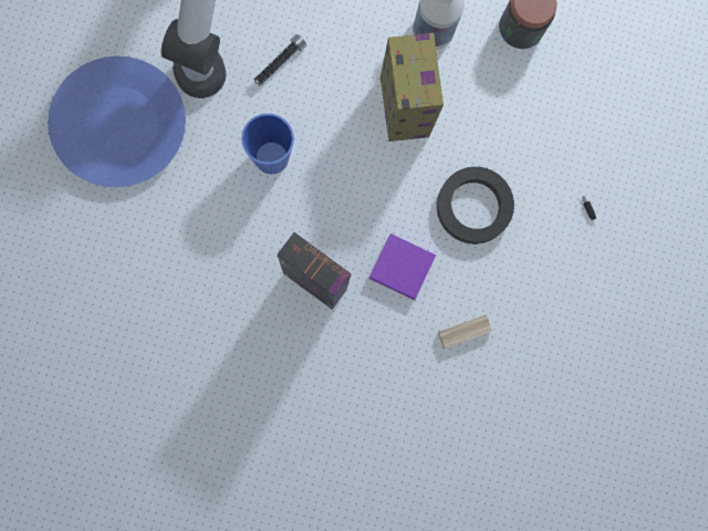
**Question:** the depth at pixel (627, 30)? No need to be exact. Write numbers in words.
**Answer:** One hundred forty-one centimetres

**Question:** what is distance of the plate at (116, 121) to the camera
No need to be exact. Write numbers in words.
**Answer:** One hundred thirty-five centimetres

**Question:** What distance is pixel (101, 163) from the camera at? No need to be exact. Write numbers in words.
**Answer:** One hundred thirty-four centimetres

**Question:** For this image, determine the depth of the box at (402, 267). No need to be exact. Write numbers in words.
**Answer:** One hundred thirty-two centimetres

